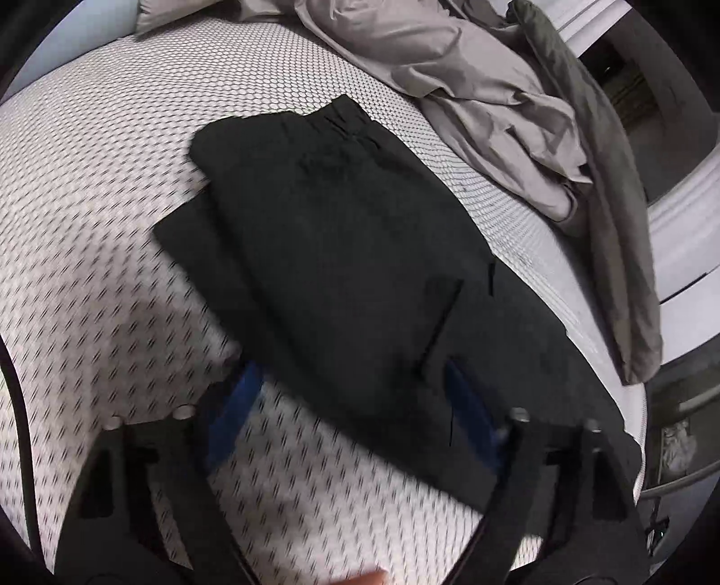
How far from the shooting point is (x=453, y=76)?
29.9 cm

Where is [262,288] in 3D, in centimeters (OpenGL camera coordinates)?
(-4.4, 0.0, -13.0)

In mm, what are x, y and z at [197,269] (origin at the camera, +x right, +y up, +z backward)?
(-77, 10, -123)

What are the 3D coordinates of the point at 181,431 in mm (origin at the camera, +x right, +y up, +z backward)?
(-51, -42, -63)

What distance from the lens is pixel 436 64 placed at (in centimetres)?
29.8

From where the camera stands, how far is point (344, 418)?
5.07 inches

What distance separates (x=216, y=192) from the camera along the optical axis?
5.28 inches

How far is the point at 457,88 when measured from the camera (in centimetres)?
30.1

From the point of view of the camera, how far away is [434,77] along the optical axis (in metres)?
0.304

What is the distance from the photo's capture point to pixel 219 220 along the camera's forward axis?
13.4 centimetres

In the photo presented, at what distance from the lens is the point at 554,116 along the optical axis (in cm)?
30.5

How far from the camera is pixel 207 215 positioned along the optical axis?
13.4 cm
